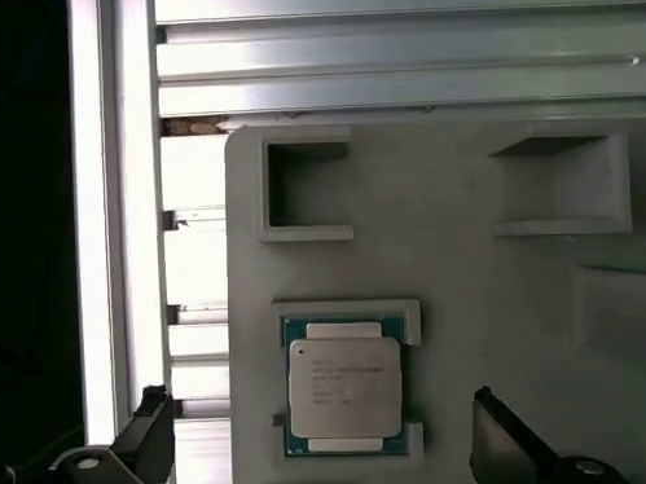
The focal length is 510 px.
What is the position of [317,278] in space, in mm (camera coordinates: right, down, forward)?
(-2, 15, 209)

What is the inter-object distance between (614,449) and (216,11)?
0.245 meters

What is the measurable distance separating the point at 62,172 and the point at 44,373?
0.410m

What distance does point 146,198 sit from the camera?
21.1cm

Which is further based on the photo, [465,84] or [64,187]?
[64,187]

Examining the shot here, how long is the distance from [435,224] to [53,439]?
3.566 ft

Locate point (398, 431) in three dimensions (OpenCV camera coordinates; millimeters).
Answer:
(28, 71, 197)

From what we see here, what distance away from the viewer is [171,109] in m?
0.212

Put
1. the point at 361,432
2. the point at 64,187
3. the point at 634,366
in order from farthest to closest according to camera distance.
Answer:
the point at 64,187 > the point at 634,366 > the point at 361,432

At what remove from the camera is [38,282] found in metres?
1.000

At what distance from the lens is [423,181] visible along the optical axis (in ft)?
0.691

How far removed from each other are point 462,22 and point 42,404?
1.104 m

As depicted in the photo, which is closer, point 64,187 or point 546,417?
point 546,417

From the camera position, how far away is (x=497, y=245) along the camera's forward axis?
0.698 ft

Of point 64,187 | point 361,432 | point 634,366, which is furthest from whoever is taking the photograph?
point 64,187

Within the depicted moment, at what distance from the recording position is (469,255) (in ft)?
0.696

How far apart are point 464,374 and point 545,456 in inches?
4.12

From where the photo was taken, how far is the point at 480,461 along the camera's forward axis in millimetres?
132

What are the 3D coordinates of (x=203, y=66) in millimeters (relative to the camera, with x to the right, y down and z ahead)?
(-51, -75, 212)

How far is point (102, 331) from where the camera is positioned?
0.209 meters

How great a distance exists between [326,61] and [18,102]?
1004mm

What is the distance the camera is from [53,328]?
100.7cm

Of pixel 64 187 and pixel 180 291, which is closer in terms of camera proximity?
pixel 180 291
